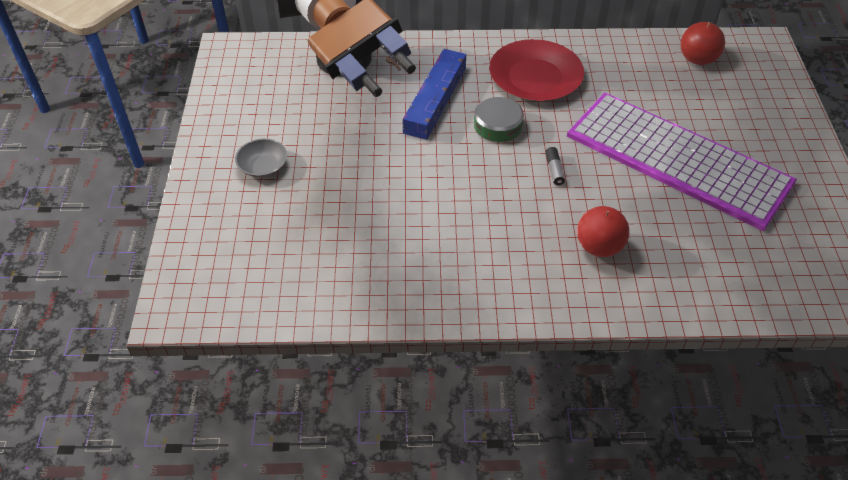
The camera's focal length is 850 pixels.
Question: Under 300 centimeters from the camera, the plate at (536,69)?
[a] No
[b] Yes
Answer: b

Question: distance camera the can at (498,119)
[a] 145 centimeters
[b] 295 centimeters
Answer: a

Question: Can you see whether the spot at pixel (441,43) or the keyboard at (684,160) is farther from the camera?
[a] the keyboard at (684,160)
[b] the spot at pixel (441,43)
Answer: b

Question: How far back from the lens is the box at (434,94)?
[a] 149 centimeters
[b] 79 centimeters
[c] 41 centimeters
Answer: a

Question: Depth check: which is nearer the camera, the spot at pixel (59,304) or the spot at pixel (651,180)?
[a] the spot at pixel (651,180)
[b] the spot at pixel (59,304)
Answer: a

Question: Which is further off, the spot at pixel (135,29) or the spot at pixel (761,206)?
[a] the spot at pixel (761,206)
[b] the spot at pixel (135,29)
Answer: b

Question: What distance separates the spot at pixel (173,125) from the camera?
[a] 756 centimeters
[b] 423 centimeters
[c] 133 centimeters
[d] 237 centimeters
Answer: d

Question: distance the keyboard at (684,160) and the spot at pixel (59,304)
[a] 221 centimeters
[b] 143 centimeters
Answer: b

